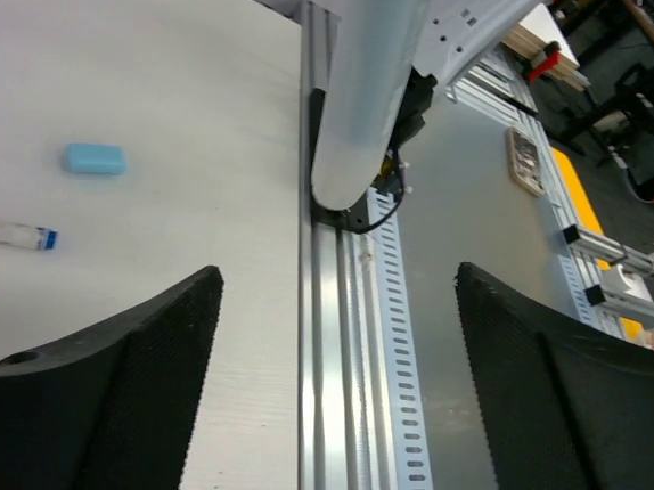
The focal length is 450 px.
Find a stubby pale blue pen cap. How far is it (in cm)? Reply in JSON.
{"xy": [95, 158], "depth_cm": 35.0}
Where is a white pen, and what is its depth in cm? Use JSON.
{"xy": [14, 237], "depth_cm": 29.5}
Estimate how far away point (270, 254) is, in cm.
41.8
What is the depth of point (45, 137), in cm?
35.2
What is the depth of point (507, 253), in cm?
64.2
